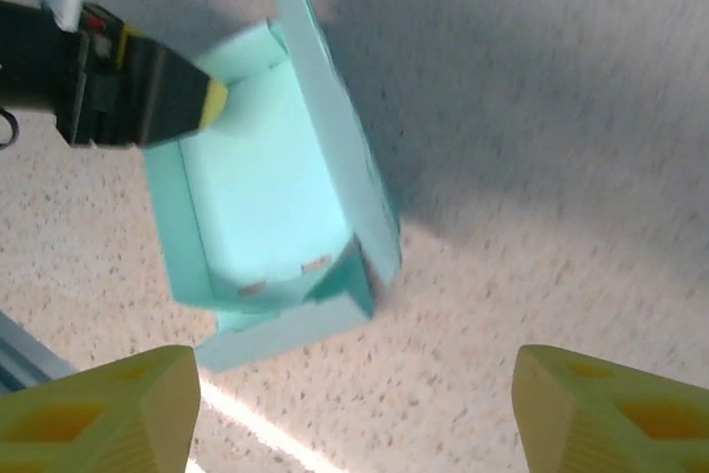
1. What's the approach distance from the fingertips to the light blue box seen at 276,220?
21.6 cm
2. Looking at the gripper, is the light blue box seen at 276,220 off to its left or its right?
left
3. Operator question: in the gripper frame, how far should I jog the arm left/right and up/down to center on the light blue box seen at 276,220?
left 4.8 cm and down 9.6 cm
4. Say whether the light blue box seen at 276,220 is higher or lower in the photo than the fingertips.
higher
